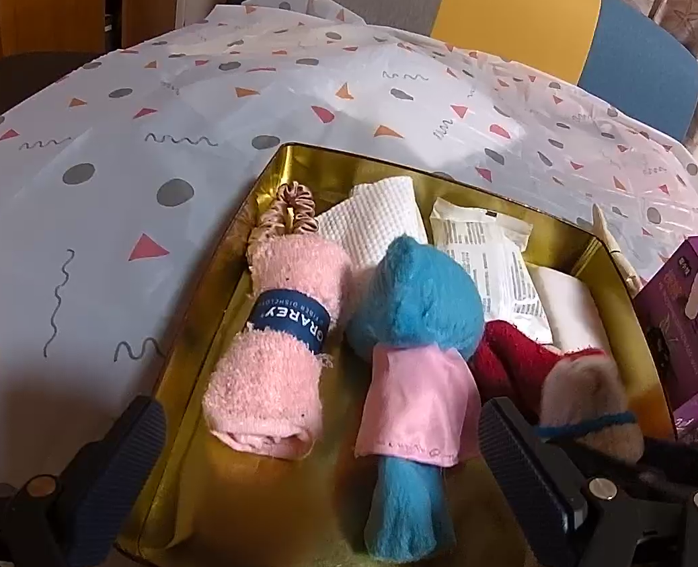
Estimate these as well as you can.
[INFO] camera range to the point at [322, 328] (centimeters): 20.4
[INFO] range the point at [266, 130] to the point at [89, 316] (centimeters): 26.3
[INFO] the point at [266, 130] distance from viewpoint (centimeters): 39.3
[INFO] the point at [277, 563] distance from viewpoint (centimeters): 14.9
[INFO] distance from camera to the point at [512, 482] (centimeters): 8.8
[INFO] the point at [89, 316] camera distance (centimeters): 21.2
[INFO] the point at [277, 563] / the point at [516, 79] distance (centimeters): 97.3
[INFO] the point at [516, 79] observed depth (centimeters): 80.5
